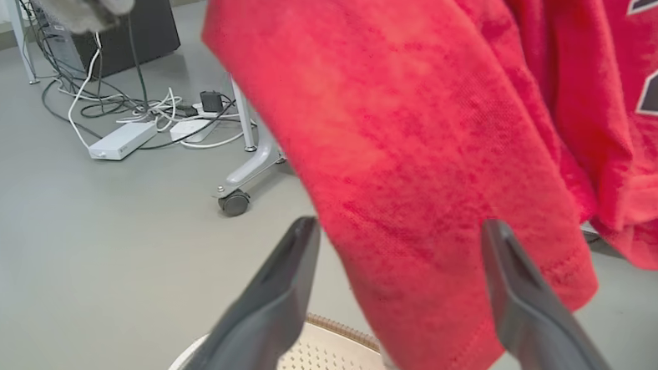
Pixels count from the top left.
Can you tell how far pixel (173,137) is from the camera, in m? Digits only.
1.332

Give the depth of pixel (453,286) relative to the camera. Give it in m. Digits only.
0.109

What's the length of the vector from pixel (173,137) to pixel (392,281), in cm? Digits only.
132.5

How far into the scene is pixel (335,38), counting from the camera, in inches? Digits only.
3.9

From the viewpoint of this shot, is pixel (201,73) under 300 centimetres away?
Yes

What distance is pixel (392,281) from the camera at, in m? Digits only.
0.106

